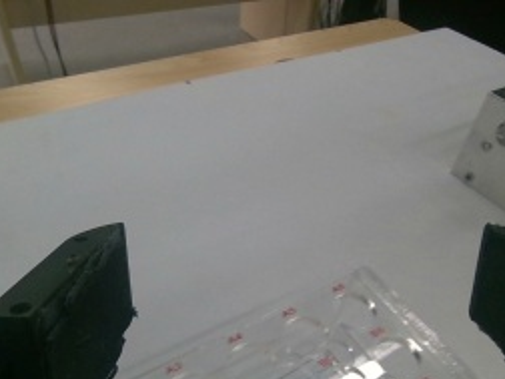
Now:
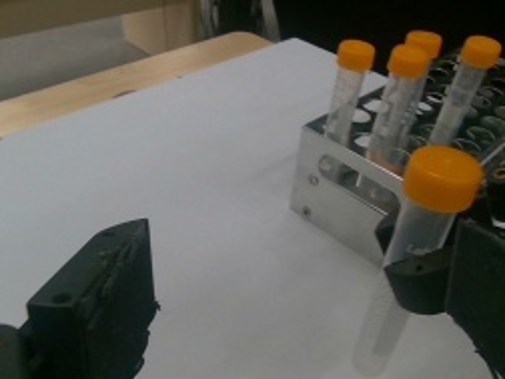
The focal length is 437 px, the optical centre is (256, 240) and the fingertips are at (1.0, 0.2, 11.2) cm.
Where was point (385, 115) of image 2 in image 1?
out of view
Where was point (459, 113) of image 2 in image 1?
out of view
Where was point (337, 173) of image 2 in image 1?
out of view
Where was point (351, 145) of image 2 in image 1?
out of view
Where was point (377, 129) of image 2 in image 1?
out of view
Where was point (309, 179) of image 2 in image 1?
[481, 145]
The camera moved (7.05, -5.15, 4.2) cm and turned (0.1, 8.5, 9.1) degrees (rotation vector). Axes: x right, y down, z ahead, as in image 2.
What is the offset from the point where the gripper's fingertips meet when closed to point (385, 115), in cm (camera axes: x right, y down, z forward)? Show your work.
In image 1: out of view, so can't triangulate
Estimated depth: about 27.8 cm
Right of the camera = (x - centre x) * depth / focal length = (385 - 256) * 27.8 / 437 = 8.2 cm
Down from the camera = (y - centre y) * depth / focal length = (115 - 240) * 27.8 / 437 = -8.0 cm
Offset = (right, down, depth) - fingertips = (8.2, -8.0, 27.8) - (1.0, 0.2, 11.2) = (7.2, -8.2, 16.6) cm
Between the fingers? no
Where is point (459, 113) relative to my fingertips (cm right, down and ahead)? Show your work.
In image 1: out of view, so can't triangulate
Estimated depth: about 28.9 cm
Right of the camera: about 13.6 cm
Down from the camera: about -8.5 cm
Offset = (right, down, depth) - fingertips = (13.6, -8.5, 28.9) - (1.0, 0.2, 11.2) = (12.6, -8.7, 17.7) cm
Between the fingers? no
